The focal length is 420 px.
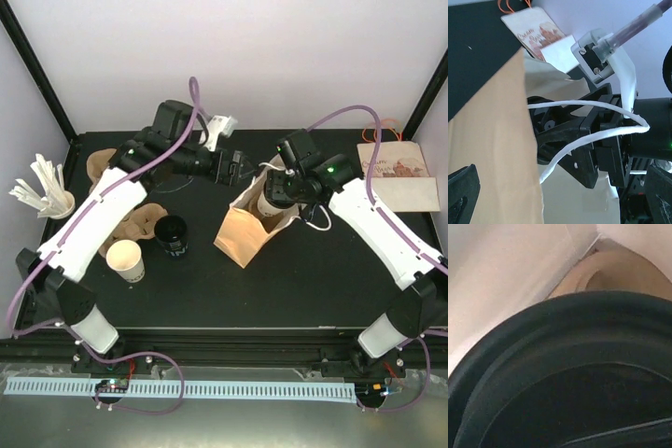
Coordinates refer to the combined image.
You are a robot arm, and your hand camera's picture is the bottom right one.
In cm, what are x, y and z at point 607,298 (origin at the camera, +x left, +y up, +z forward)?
(-1.1, 0.8, 9.2)

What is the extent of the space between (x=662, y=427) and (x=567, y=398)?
0.02 meters

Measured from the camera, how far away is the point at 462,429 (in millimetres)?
87

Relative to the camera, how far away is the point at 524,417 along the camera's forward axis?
0.289ft

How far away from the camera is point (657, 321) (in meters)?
0.09

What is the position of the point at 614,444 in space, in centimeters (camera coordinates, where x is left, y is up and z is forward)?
(-1.2, -2.3, 8.7)

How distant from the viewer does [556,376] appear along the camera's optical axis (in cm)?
8.7

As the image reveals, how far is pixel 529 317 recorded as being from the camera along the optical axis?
9.5cm

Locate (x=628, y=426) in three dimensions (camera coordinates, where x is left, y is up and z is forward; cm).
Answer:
(-1.5, -1.9, 8.8)

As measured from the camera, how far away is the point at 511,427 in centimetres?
8.8

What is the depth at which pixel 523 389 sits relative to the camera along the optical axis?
0.279ft

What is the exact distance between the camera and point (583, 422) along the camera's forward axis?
8.8 cm

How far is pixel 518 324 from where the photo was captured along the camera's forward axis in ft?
0.31
